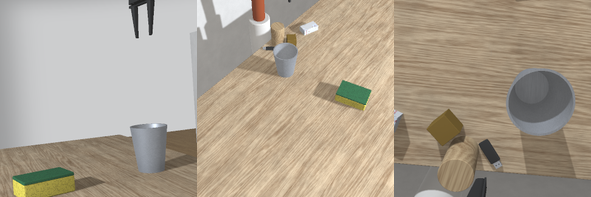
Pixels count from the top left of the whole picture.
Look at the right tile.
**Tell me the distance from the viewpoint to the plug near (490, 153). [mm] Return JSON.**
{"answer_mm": 444}

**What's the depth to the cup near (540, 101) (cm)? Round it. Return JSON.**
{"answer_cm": 42}

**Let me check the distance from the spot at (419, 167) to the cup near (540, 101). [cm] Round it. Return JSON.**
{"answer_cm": 87}

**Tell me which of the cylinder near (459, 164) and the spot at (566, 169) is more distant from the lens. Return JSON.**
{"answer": "spot at (566, 169)"}

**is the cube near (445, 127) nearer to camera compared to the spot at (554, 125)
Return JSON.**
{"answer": false}

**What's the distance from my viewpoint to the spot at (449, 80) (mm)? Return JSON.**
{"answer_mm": 425}

